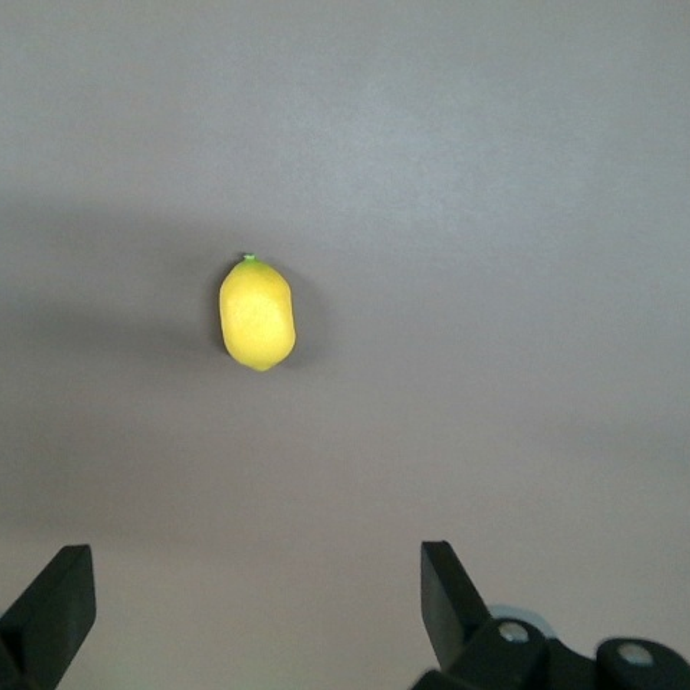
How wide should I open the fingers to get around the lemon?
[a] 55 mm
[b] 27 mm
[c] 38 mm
[a]
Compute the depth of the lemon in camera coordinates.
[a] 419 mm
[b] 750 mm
[a]
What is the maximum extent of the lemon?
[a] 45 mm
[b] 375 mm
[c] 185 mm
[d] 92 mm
[d]
